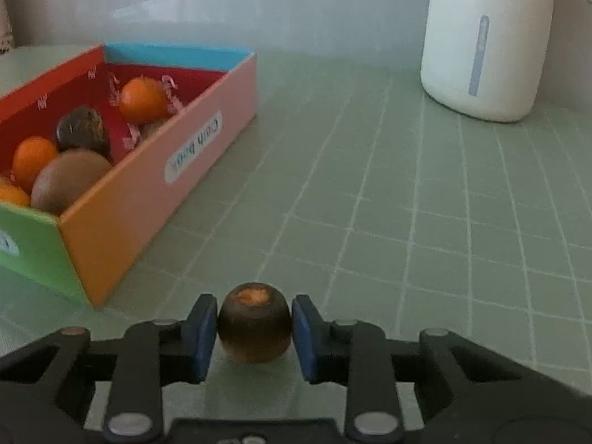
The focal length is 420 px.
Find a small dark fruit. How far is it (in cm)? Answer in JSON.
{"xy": [254, 323], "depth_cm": 12.9}
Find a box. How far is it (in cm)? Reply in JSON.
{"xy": [130, 207], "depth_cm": 20.6}
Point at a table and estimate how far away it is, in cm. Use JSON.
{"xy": [432, 218], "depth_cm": 24.6}
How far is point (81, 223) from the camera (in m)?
0.17
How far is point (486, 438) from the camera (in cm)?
4.9
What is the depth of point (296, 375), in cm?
16.5
